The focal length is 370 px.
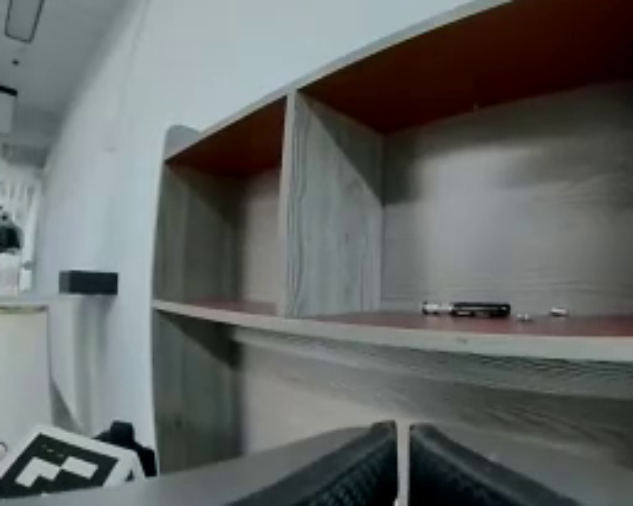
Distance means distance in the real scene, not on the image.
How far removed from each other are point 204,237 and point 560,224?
537 millimetres

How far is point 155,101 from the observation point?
117.4 centimetres

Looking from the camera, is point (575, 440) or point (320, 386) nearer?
point (575, 440)

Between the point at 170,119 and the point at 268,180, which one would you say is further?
the point at 170,119

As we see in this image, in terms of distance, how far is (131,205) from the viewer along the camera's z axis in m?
1.21

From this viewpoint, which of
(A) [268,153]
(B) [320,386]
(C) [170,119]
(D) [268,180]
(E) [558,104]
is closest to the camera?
(E) [558,104]

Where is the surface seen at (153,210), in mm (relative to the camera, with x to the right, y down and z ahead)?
(-459, -116, 1031)

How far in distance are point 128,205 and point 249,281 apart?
0.82 m

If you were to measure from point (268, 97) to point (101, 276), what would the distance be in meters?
1.15

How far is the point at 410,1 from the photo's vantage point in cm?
43.1

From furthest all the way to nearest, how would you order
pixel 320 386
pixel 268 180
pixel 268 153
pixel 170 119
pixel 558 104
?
1. pixel 170 119
2. pixel 268 180
3. pixel 268 153
4. pixel 320 386
5. pixel 558 104

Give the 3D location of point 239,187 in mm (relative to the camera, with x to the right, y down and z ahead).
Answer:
(-141, -115, 670)

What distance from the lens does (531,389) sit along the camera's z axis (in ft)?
0.94

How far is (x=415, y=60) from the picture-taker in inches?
10.95

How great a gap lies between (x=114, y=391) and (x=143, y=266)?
511 millimetres

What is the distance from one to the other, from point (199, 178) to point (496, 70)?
50.3cm

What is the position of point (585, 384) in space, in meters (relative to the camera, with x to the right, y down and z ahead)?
(0.220, 0.116, 0.252)

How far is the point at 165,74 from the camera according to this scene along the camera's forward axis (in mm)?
1151

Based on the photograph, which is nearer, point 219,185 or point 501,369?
point 501,369

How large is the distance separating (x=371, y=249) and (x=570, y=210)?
0.21 m

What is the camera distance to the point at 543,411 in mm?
277

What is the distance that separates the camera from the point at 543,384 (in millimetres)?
279

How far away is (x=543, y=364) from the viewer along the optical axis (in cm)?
28.0
